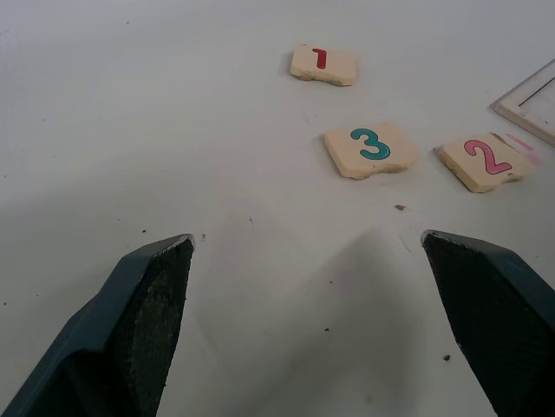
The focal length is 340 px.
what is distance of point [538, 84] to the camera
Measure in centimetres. About 20 centimetres.
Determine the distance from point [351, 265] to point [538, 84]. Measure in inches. About 7 inches.
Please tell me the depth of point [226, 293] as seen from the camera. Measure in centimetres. About 11 centimetres.
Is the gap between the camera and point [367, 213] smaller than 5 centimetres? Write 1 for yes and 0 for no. 0
